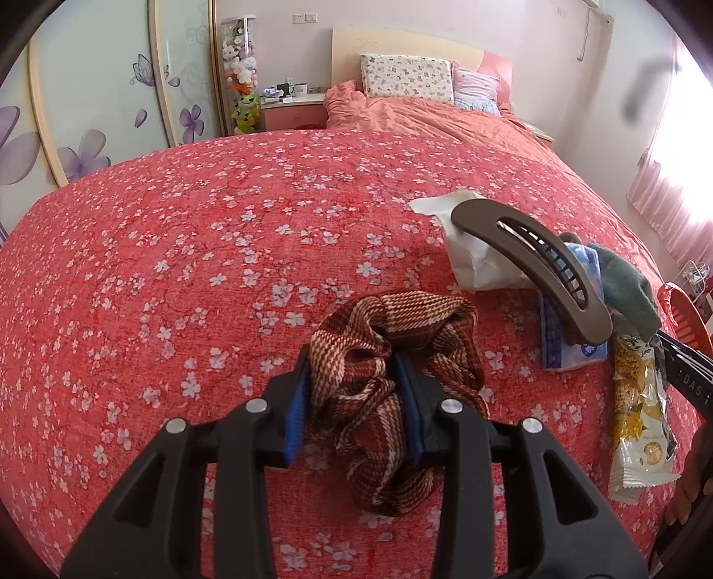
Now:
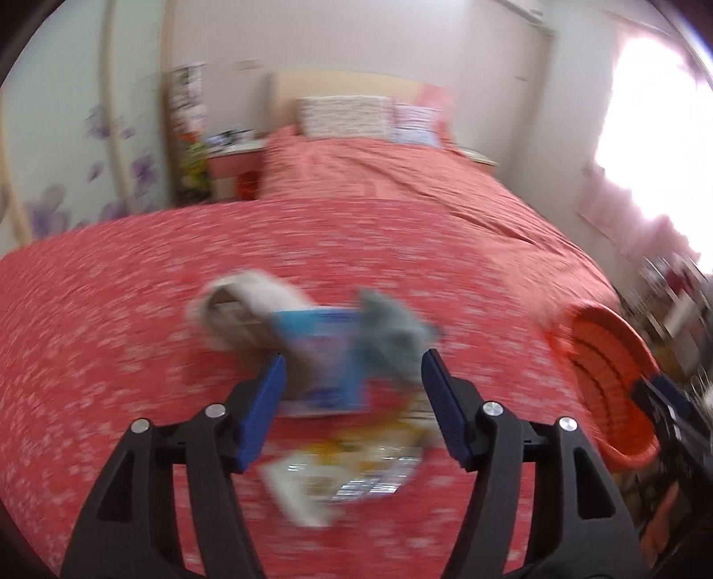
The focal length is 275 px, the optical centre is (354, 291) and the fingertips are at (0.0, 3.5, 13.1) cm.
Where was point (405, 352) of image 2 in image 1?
[647, 296]
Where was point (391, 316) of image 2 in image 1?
[624, 267]
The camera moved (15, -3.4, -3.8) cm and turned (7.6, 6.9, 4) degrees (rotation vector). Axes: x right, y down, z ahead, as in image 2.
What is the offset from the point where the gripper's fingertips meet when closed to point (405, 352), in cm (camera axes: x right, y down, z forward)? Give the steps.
In image 1: (647, 296)
Lens distortion: too large to triangulate
Depth ≈ 17.2 cm
Right of the camera = (x - centre x) · depth / focal length = (405 - 354) · 17.2 / 275 = 3.2 cm
Down from the camera = (y - centre y) · depth / focal length = (352 - 291) · 17.2 / 275 = 3.8 cm
From the fingertips = (right, down, depth) - fingertips = (3.2, 3.8, 17.2) - (0.0, 3.5, 13.1) = (3.2, 0.3, 4.1) cm
Between the fingers? no
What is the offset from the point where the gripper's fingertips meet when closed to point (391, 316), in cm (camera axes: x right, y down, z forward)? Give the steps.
In image 1: (624, 267)
Lens distortion: too large to triangulate
Depth ≈ 19.0 cm
Right of the camera = (x - centre x) · depth / focal length = (391 - 354) · 19.0 / 275 = 2.6 cm
Down from the camera = (y - centre y) · depth / focal length = (316 - 291) · 19.0 / 275 = 1.7 cm
From the fingertips = (right, down, depth) - fingertips = (2.6, 1.7, 19.0) - (0.0, 3.5, 13.1) = (2.6, -1.8, 5.9) cm
Between the fingers? no
